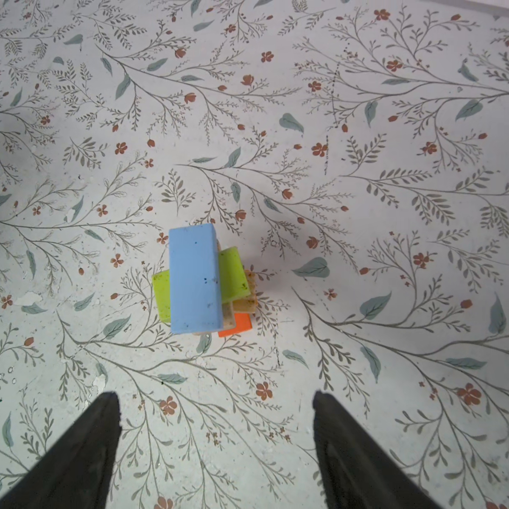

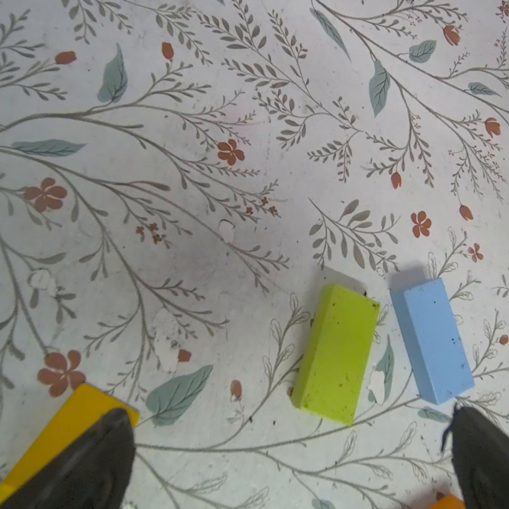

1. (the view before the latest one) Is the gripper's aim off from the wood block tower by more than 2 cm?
No
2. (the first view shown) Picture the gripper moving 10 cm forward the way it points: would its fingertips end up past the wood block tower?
Yes
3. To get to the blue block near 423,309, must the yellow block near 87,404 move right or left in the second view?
Right
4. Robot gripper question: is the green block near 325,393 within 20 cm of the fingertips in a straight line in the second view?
Yes
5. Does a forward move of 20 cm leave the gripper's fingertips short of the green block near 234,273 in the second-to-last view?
No
